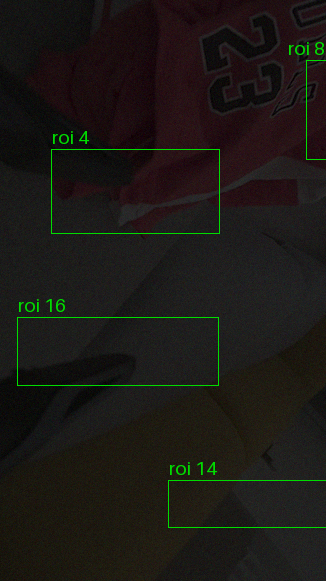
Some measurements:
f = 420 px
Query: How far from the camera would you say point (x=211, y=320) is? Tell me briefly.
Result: Maybe 85.6 cm.
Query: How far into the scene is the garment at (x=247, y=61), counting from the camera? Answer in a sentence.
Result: The camera is 16.3 cm from the garment at (x=247, y=61).
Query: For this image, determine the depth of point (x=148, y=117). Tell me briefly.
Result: Looks like 16.9 cm.
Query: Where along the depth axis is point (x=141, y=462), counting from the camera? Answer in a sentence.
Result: It's about 116.5 cm away.
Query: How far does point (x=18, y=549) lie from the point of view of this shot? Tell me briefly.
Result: Approximately 76.9 cm.
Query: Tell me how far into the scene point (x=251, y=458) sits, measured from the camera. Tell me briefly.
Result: About 175.8 cm from the camera.
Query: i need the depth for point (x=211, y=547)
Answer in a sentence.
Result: Point (x=211, y=547) sits about 160.2 cm away.
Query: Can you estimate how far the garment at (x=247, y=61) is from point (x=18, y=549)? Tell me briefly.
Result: Around 87.6 cm, point to point.
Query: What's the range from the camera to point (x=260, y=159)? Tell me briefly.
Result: 20.4 cm.
